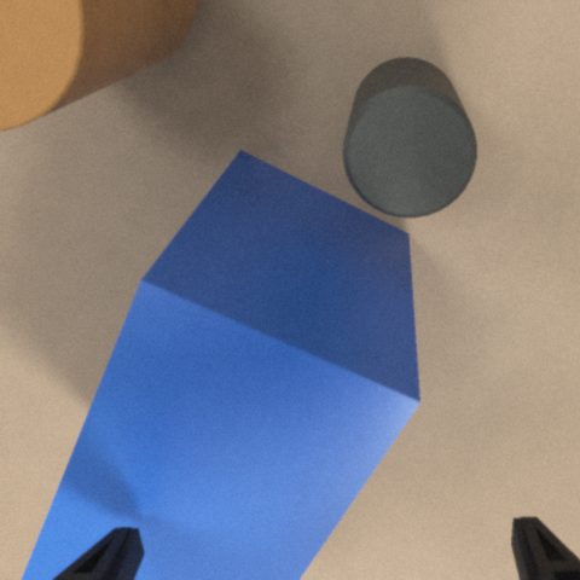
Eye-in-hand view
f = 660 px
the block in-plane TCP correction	1.2 centimeters to the left, 2.8 centimeters up
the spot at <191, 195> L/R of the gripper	left
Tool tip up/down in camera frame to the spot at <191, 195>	up
